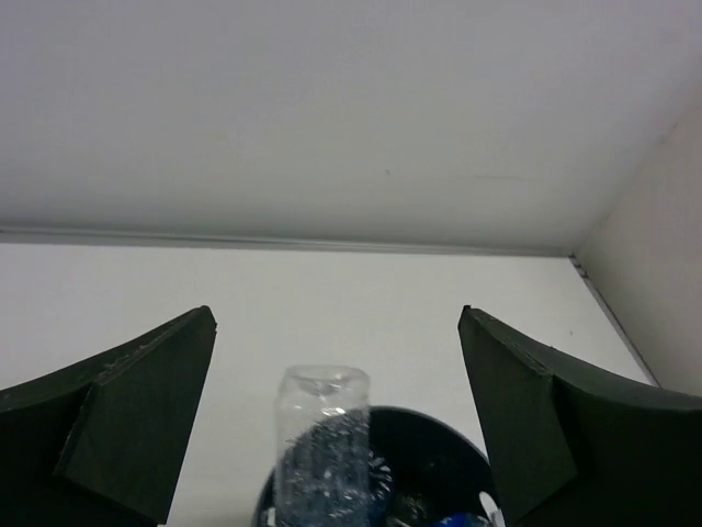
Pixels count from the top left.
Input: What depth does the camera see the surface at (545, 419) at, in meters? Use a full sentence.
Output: The photo places the surface at (545, 419) at a depth of 0.085 meters.
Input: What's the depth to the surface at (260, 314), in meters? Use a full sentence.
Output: The scene depth at the surface at (260, 314) is 0.666 meters.
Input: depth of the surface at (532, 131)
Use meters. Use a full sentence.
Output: The depth of the surface at (532, 131) is 0.735 meters.
